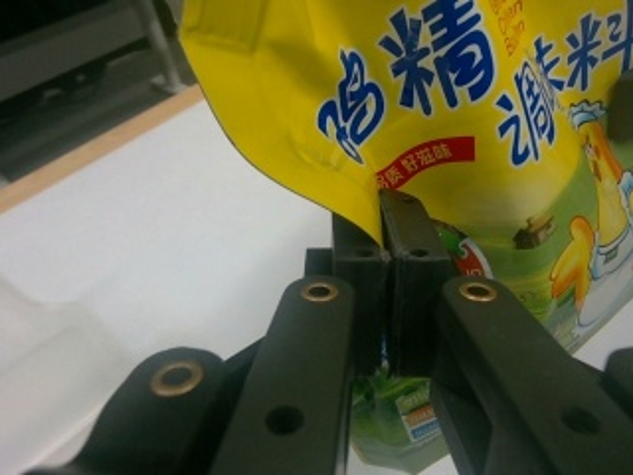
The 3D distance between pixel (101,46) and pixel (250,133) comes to 205.5 centimetres.
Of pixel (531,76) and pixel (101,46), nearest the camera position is pixel (531,76).
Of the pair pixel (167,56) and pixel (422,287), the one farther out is pixel (167,56).
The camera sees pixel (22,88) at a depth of 159.5 centimetres.
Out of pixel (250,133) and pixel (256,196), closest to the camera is pixel (250,133).
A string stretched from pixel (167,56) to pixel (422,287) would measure 199.0 centimetres.
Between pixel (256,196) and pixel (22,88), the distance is 167.3 centimetres.
